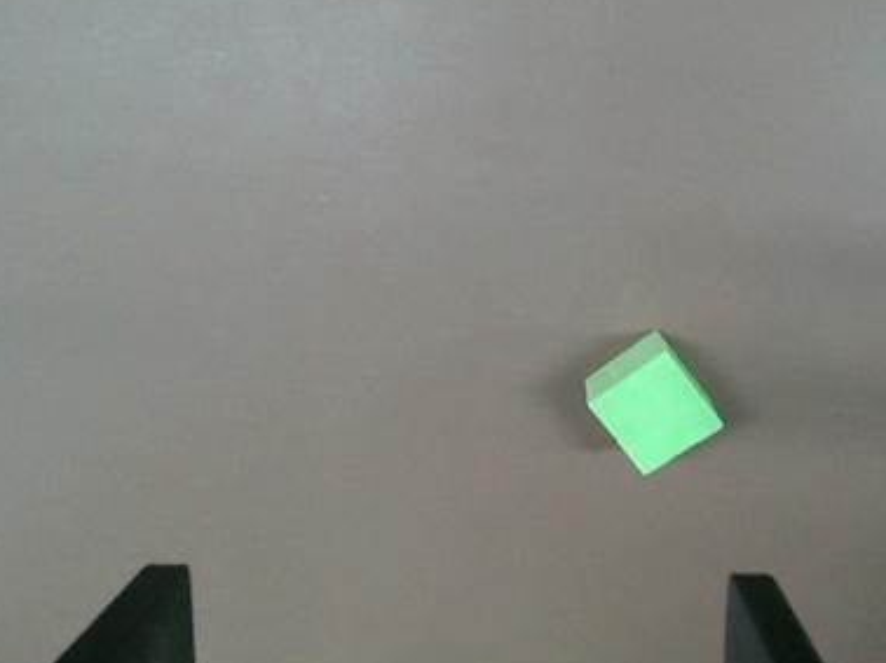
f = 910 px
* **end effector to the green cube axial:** 15.5 inches
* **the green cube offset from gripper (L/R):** 3.5 inches to the right
